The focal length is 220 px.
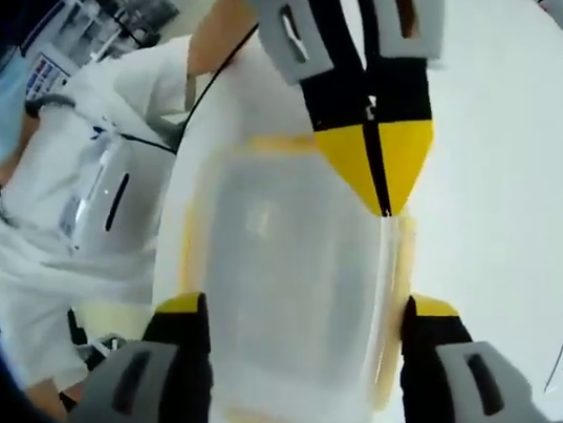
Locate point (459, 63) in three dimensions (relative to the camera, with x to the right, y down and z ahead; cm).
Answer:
(21.9, -18.7, 16.0)

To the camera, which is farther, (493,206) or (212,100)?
(212,100)

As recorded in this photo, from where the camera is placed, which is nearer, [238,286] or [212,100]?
[238,286]

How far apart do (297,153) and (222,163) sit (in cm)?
8.2

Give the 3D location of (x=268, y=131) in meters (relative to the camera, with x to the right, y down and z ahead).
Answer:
(-0.014, -0.082, 0.218)

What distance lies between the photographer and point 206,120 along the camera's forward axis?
0.831 ft

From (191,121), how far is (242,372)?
0.995 feet

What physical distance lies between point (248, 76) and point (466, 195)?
11.20 inches

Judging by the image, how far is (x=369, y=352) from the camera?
0.479 feet

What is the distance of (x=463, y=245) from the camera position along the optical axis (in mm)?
137

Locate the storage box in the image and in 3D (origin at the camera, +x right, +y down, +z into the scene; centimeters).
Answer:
[295,294], at (1.0, 7.0, 17.7)

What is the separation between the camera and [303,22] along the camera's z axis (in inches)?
2.25

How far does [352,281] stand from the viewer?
164mm

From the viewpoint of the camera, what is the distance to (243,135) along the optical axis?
227 millimetres

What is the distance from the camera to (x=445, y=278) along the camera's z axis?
0.453ft

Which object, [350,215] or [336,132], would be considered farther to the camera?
[350,215]

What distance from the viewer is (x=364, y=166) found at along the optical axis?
0.262 feet

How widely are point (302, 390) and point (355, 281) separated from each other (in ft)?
0.393
